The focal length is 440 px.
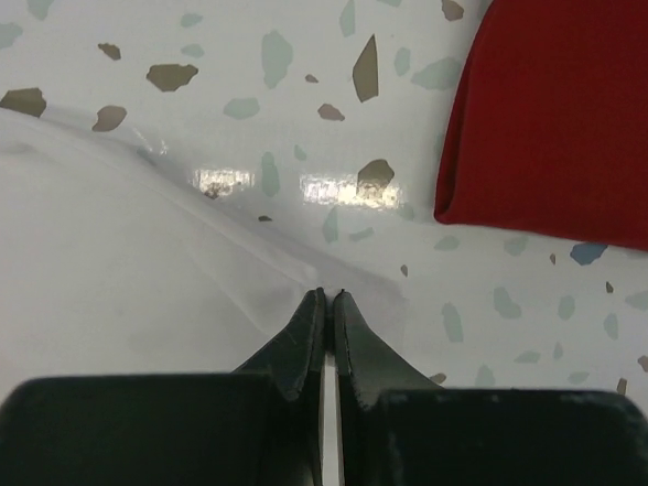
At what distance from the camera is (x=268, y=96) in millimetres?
178

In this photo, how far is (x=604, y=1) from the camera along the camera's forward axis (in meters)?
0.17

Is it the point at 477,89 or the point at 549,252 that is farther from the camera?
the point at 549,252

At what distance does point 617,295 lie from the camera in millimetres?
207

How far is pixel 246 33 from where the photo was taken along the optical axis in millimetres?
175

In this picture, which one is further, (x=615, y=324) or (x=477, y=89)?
(x=615, y=324)

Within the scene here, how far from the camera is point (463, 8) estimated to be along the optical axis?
0.18 metres

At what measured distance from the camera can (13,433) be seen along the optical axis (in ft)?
0.10

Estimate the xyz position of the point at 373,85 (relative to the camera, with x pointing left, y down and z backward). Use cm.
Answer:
(-2.1, -6.6, -18.3)

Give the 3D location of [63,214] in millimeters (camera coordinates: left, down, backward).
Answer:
(102, -11, -171)

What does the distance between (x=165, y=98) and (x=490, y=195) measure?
13.4cm

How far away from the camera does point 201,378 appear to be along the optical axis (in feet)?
0.11

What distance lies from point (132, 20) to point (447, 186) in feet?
0.46

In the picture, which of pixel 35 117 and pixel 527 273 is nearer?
pixel 35 117

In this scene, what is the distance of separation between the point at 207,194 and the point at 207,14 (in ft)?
0.23

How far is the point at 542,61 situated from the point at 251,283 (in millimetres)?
148

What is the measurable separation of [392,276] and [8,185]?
0.16 m

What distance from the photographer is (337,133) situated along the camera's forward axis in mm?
183

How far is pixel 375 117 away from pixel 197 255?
94 mm

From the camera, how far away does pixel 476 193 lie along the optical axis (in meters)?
0.17

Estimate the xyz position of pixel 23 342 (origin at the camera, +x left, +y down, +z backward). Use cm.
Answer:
(12.0, 4.0, -17.3)
